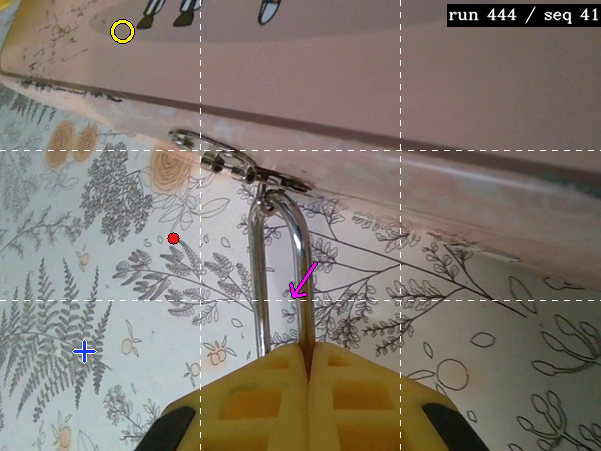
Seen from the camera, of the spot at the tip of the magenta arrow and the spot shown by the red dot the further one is the spot shown by the red dot.
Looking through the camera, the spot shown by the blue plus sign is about 20.9 cm away.
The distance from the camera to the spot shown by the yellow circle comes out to 8.5 cm.
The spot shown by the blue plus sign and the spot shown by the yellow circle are 19.1 cm apart.
